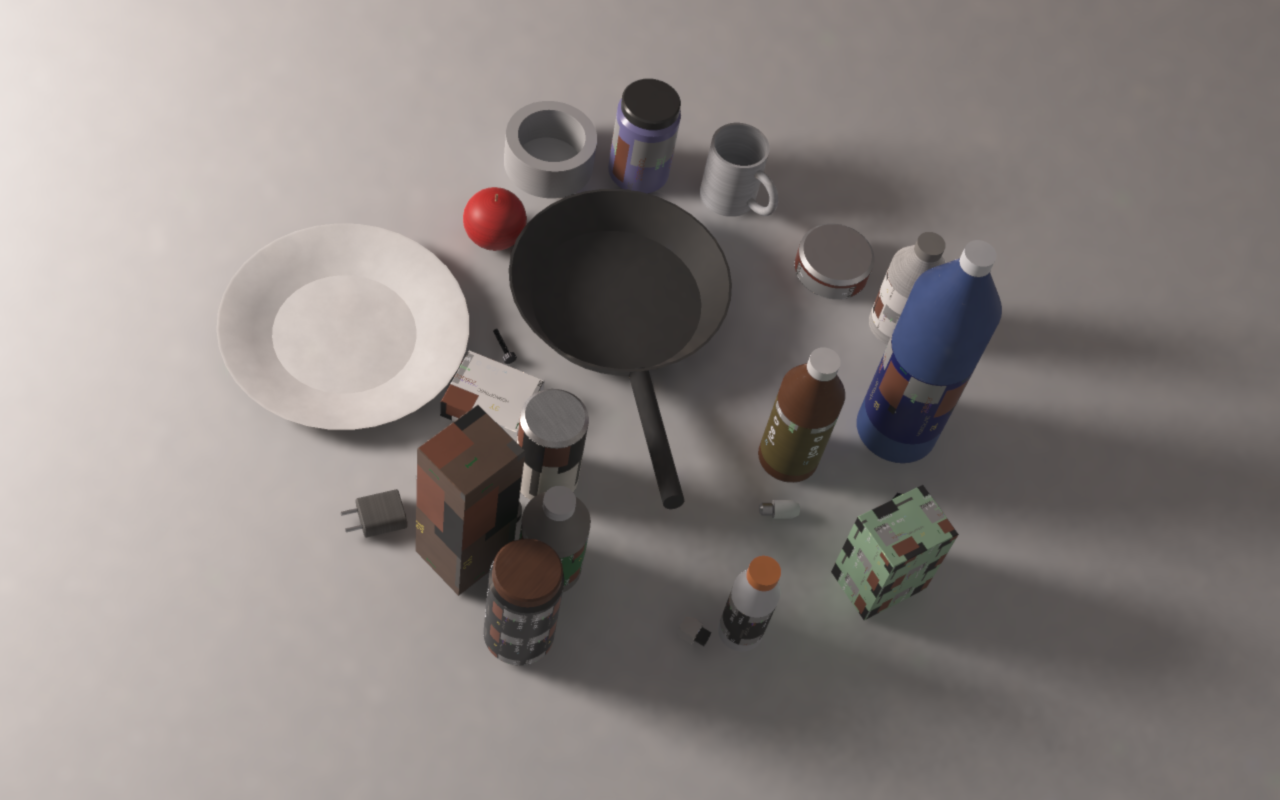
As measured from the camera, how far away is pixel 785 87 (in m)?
2.06

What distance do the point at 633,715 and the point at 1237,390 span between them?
2.595 feet

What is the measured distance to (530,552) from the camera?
153.0 cm

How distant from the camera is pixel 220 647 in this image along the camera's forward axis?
160.1cm

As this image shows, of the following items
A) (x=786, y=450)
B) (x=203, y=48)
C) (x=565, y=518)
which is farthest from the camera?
(x=203, y=48)

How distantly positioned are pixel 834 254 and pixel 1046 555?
0.40m

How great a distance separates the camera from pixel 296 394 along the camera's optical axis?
1.74m

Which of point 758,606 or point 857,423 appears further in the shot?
point 857,423

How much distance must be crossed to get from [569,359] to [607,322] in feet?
0.26

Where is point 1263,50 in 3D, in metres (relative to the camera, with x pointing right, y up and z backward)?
(0.799, 0.448, -2.190)

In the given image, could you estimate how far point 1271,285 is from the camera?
6.513 ft

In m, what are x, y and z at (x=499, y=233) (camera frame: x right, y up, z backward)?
(-0.151, 0.179, -1.834)

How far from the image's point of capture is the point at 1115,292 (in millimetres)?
1952

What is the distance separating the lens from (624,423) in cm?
178.2

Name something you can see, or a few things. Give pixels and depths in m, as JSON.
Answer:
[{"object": "plate", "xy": [342, 326], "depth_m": 1.799}, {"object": "bottle", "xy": [559, 528], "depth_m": 1.581}]

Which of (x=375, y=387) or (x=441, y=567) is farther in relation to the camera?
(x=375, y=387)

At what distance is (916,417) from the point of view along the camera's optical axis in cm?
171.8

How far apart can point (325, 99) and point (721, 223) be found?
1.565 feet
